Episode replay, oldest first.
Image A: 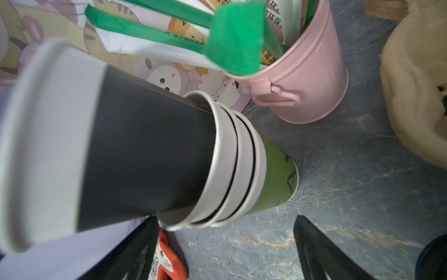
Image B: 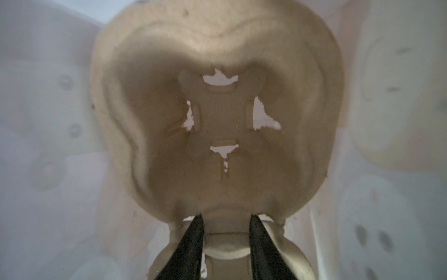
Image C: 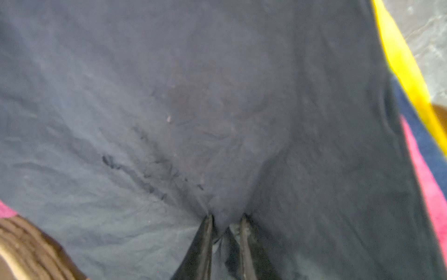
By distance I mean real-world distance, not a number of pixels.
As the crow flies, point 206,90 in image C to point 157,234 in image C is 3 in.
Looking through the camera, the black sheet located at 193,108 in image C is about 4 in away.
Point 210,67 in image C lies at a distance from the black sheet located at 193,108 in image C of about 1 in.
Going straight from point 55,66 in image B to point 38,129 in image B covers 3 in.
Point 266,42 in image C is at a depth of 3 in.
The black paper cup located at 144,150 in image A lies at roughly 3 in from the camera.
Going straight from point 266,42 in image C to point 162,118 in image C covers 3 in.
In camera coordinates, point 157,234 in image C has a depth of 4 in.
